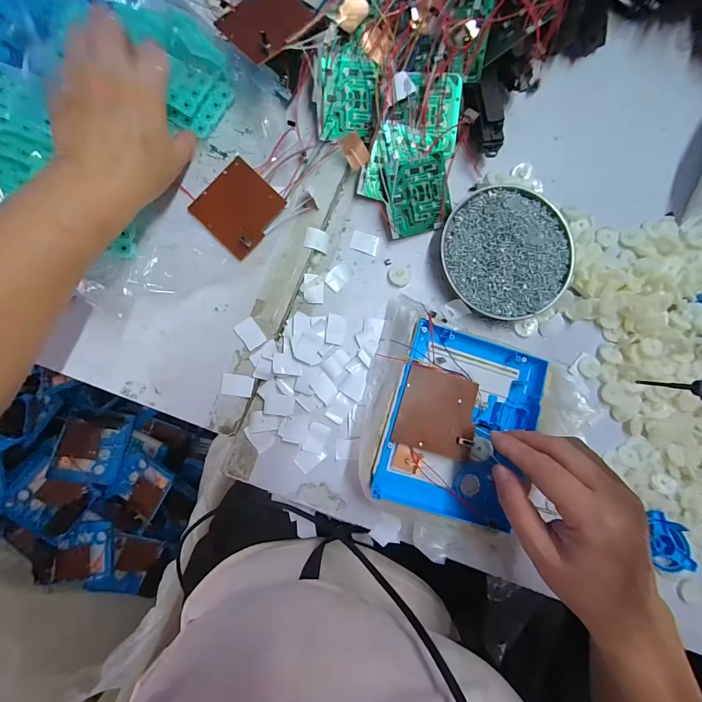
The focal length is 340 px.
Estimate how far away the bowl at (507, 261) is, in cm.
34.7
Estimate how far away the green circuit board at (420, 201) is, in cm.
34.3
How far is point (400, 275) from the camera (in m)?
0.344
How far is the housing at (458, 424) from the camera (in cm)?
31.0
